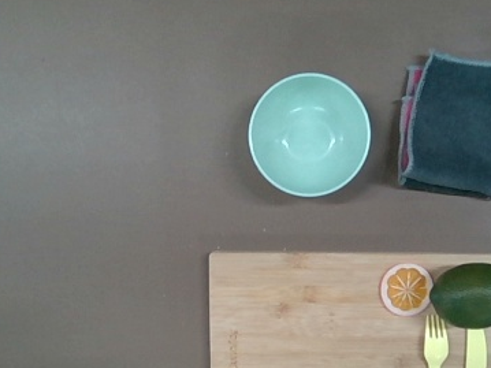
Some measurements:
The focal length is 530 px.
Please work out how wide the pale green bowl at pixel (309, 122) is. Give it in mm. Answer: 120 mm
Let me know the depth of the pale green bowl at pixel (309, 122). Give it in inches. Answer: 22.0 in
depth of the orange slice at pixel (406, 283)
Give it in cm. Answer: 57.0 cm
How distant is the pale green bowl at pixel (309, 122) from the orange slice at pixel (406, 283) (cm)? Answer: 20.1 cm
